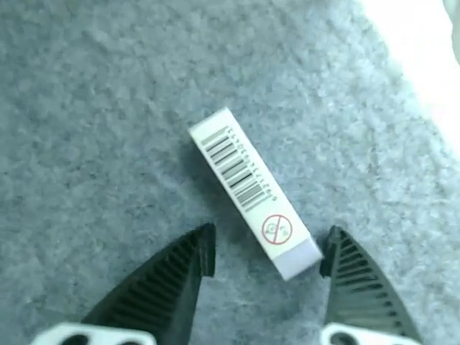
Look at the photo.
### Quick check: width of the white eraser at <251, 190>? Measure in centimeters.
1.5 cm

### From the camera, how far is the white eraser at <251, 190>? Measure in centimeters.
10.7 cm

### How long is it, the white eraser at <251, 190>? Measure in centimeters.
5.9 cm

